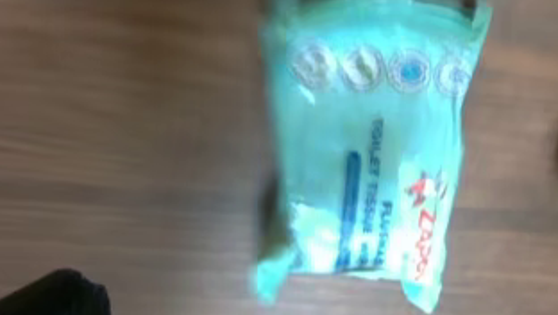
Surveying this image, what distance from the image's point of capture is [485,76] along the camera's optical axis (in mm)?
206

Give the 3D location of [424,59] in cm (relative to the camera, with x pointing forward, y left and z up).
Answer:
(18.2, -4.7, 3.1)

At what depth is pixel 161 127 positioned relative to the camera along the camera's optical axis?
0.740 ft

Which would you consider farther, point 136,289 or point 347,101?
point 136,289

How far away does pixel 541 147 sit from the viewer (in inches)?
8.56

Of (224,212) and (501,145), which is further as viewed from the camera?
(224,212)

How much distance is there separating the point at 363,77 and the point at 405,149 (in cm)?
2.8

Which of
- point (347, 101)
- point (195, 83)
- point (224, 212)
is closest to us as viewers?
point (347, 101)

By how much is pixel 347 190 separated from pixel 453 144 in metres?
0.039

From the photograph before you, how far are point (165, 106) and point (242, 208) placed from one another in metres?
0.051

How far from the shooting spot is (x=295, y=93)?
189 millimetres

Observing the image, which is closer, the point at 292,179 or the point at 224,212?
the point at 292,179

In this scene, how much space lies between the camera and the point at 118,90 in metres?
0.220

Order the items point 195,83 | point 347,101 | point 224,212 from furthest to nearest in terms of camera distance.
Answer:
1. point 224,212
2. point 195,83
3. point 347,101

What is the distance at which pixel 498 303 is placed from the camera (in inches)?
9.98

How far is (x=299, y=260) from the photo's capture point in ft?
0.695

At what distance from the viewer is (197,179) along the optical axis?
0.769ft

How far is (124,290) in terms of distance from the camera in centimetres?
26.1

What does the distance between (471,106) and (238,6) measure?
0.093m

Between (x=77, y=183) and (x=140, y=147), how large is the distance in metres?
0.029

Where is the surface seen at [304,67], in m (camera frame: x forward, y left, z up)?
(0.185, -0.009, 0.029)

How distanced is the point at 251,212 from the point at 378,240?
0.193ft

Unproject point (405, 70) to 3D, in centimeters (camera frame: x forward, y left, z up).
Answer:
(18.2, -4.1, 2.8)
